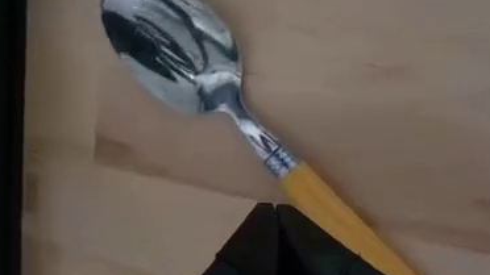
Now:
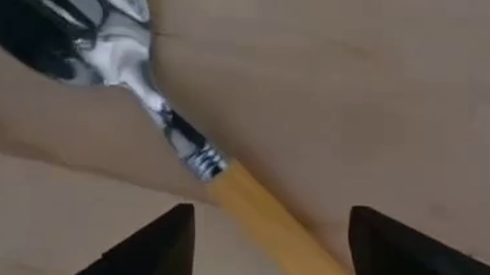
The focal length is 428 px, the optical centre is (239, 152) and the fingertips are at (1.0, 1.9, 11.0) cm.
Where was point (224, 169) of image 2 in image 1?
[294, 168]
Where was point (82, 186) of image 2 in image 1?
[187, 196]
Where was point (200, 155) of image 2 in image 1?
[276, 157]
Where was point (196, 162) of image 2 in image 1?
[273, 162]
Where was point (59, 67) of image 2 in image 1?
[178, 102]
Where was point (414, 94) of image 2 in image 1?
[446, 102]
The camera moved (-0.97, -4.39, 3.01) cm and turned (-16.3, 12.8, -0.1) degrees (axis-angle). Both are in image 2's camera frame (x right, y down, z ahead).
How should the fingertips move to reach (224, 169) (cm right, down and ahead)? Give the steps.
Match in image 1: (294, 168)
Lens distortion: small
With the camera's turn undone = (294, 168) rotated by (16.3, -12.8, 0.1) degrees = (198, 44)
Shift in y = 44 - 169 = -125 px
Pixels from centre = 44 - 152 = -108 px
Depth = (focal length * move down - pixels from centre * move ahead) / shift = (428 * (-4.39) - (-108) * 3.01) / (-125) = (-1878.92 - (-325.08)) / (-125) = -1553.84 / (-125) = 12.4 cm
Right of the camera = (x - centre x) * depth / focal length = (224 - 239) * 12.4 / 428 = -0.4 cm
Down from the camera = (y - centre y) * depth / focal length = (169 - 152) * 12.4 / 428 = 0.5 cm
From the fingertips = (right, down, depth) - fingertips = (-0.4, 0.5, 12.4) - (1.0, 1.9, 11.0) = (-1.4, -1.4, 1.4) cm
Between the fingers? no
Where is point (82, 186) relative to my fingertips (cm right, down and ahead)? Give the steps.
Match in image 1: (187, 196)
Lens distortion: small
With the camera's turn undone = (187, 196) rotated by (16.3, -12.8, 0.1) degrees = (84, 72)
Shift in y = 72 - 186 = -114 px
Pixels from centre = 72 - 152 = -80 px
Depth = (focal length * move down - pixels from centre * move ahead) / shift = (428 * (-4.39) - (-80) * 3.01) / (-114) = (-1878.92 - (-240.8)) / (-114) = -1638.12 / (-114) = 14.4 cm
Right of the camera = (x - centre x) * depth / focal length = (82 - 239) * 14.4 / 428 = -5.3 cm
Down from the camera = (y - centre y) * depth / focal length = (186 - 152) * 14.4 / 428 = 1.1 cm
From the fingertips = (right, down, depth) - fingertips = (-5.3, 1.1, 14.4) - (1.0, 1.9, 11.0) = (-6.3, -0.8, 3.4) cm
Between the fingers? no
